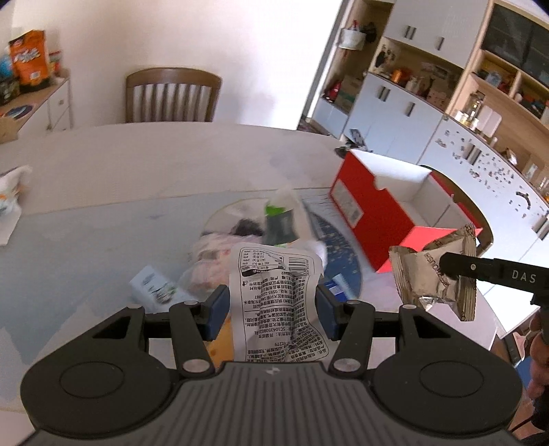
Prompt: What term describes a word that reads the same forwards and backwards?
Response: A palindrome

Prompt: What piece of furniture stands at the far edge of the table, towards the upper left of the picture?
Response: It is a wooden chair with a slatted back.

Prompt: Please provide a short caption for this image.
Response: Gripper above a cluttered kitchen table

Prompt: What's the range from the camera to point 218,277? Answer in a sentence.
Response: The camera is 10.7 inches from point 218,277.

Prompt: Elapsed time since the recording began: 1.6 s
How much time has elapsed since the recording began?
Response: 1.6 seconds

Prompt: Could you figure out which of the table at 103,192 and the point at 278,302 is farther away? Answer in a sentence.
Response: It would be the table.

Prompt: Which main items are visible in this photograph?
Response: A table with assorted packets, a red box, a chair, cabinets and a black gripper are visible.

